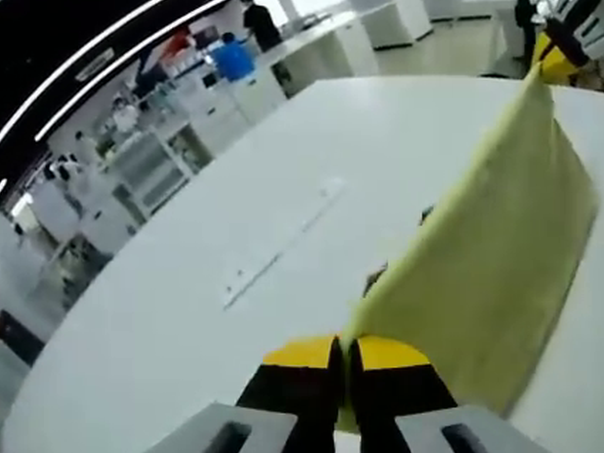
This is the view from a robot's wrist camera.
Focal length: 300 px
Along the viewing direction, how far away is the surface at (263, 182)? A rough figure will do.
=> Maybe 67 cm.
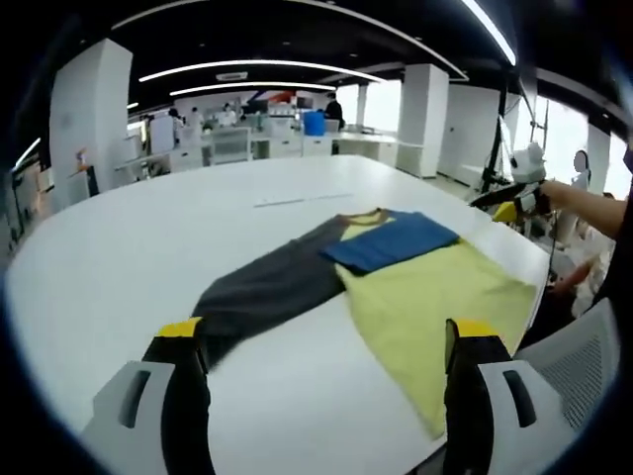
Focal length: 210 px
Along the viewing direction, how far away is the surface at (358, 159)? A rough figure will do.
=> Maybe 112 cm.
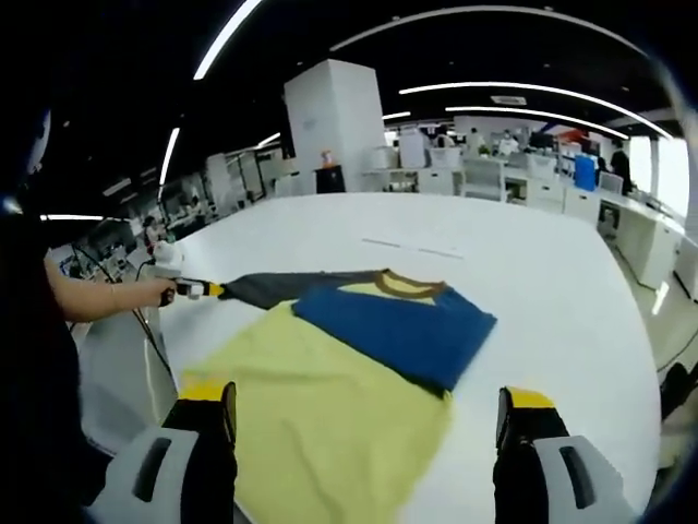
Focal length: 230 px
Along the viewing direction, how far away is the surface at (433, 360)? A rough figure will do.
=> Maybe 26 cm.
